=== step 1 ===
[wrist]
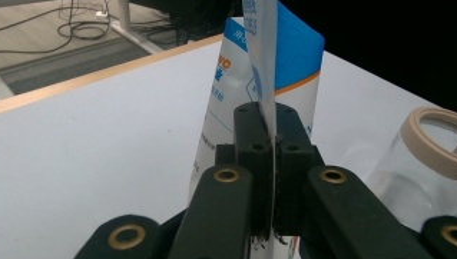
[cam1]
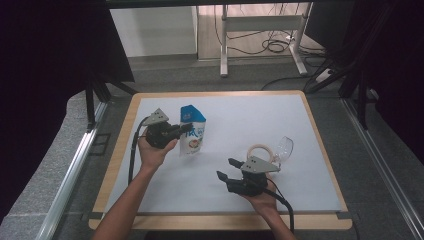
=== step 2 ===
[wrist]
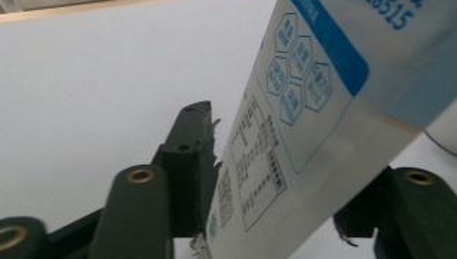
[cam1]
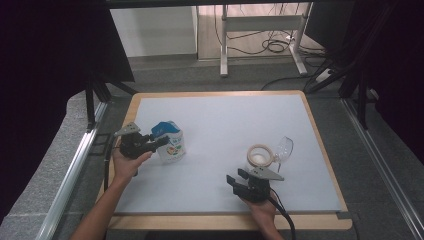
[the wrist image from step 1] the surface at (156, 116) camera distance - 36 cm
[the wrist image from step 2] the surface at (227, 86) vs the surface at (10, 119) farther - the surface at (227, 86)
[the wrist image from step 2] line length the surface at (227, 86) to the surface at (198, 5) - 17 cm
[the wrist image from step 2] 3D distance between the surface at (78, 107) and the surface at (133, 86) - 5 cm
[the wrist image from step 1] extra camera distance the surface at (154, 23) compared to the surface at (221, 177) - 203 cm
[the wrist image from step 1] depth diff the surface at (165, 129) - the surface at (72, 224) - 10 cm
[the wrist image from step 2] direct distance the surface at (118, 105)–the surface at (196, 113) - 17 cm
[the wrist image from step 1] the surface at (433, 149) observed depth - 23 cm
